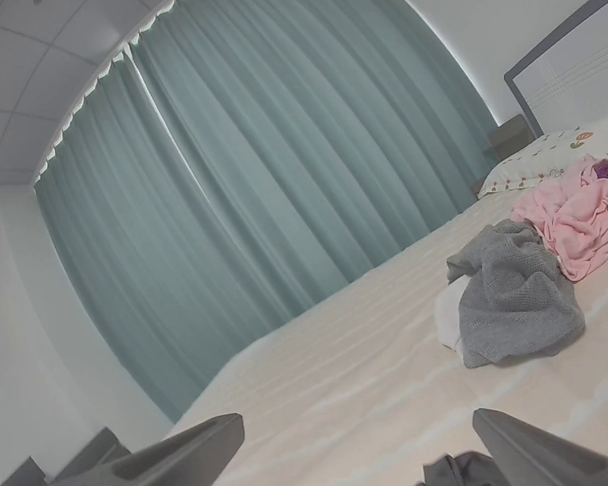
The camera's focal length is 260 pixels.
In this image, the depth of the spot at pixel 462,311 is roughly 256mm.
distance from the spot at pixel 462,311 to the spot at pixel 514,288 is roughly 69mm
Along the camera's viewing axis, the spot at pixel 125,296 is 1817mm out.
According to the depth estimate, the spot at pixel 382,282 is 789mm from the camera.
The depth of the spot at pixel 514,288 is 204mm.
